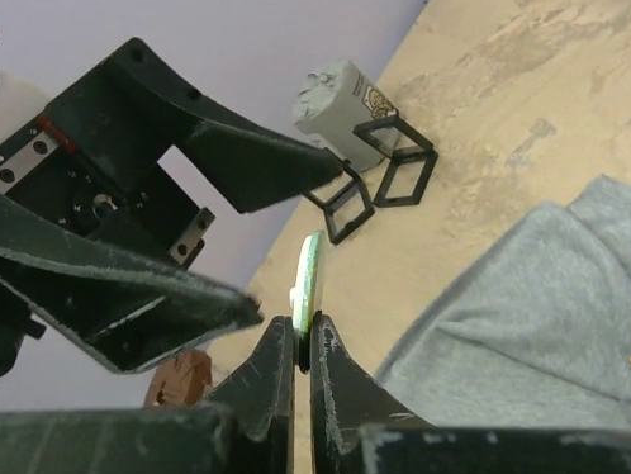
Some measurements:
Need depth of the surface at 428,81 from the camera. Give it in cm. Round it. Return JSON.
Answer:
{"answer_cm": 69}
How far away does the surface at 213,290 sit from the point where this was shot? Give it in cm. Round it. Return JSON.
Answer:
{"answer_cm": 17}
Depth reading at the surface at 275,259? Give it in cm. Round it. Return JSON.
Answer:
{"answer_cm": 74}
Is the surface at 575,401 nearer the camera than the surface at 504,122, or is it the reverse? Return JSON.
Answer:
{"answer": "surface at 575,401"}
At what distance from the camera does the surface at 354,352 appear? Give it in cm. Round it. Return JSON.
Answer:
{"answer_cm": 52}
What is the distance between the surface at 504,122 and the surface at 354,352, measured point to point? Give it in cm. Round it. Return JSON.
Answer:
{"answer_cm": 29}
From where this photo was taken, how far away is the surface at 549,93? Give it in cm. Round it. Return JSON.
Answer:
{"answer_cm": 51}
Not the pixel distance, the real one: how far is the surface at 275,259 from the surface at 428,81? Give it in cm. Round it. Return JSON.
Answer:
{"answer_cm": 33}
